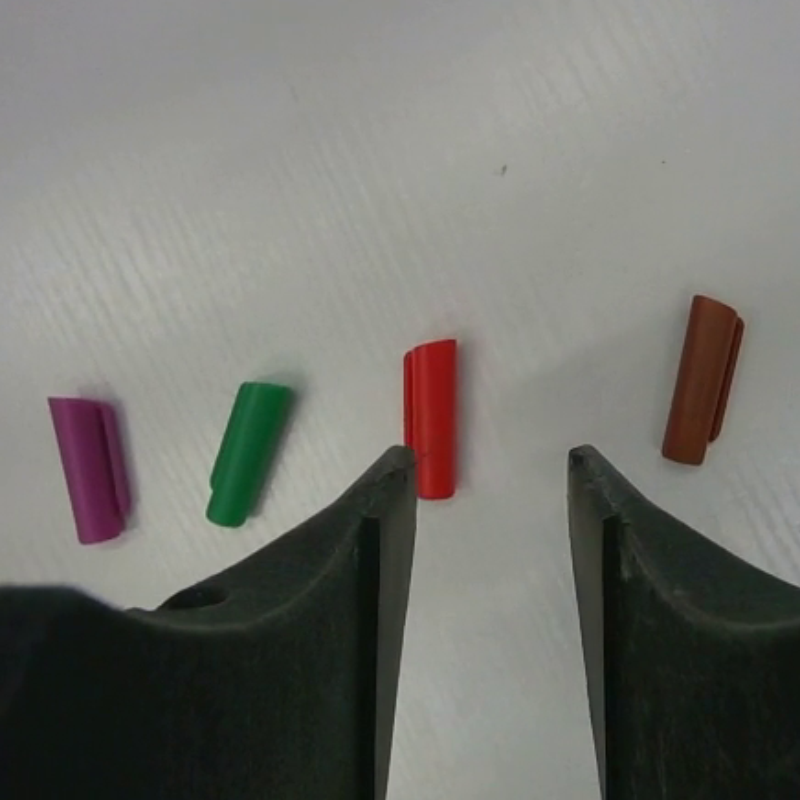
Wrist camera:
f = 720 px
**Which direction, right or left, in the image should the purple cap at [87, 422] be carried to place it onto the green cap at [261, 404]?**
right

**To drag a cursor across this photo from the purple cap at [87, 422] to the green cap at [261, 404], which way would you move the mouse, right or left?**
right

